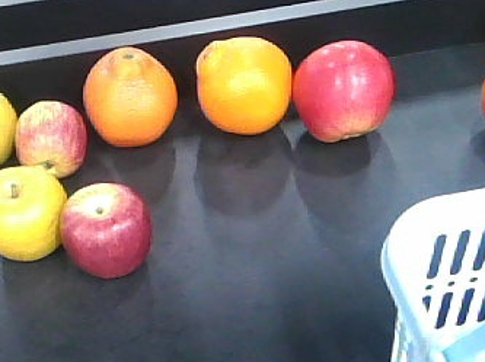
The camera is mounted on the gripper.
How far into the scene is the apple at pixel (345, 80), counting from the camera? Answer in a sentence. Measured from the camera, the apple at pixel (345, 80) is 653 mm away.
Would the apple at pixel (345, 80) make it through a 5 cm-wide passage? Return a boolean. False
